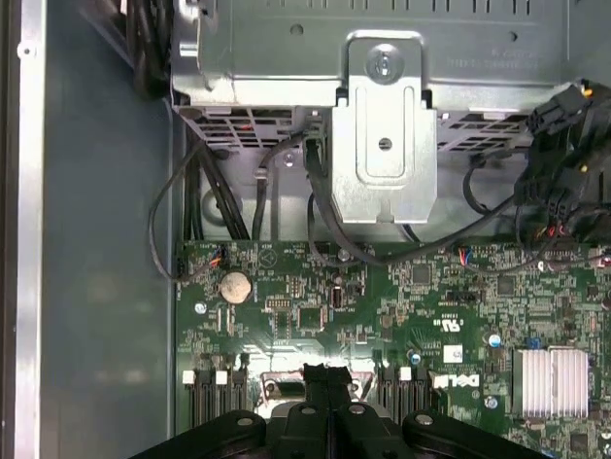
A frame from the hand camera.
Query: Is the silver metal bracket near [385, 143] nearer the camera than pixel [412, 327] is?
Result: yes
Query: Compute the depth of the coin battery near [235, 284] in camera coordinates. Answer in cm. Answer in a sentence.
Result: The distance from the camera to the coin battery near [235, 284] is 25 cm.
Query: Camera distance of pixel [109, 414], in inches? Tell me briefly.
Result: The depth of pixel [109, 414] is 7 in.
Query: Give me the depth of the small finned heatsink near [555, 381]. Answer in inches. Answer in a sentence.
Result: In camera coordinates, the small finned heatsink near [555, 381] has a depth of 10 in.
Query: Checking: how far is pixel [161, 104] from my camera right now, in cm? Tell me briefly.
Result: The camera is separated from pixel [161, 104] by 23 cm.
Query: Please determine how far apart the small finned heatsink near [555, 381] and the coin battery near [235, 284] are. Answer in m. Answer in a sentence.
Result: The segment joining the small finned heatsink near [555, 381] and the coin battery near [235, 284] has a length of 0.22 m.
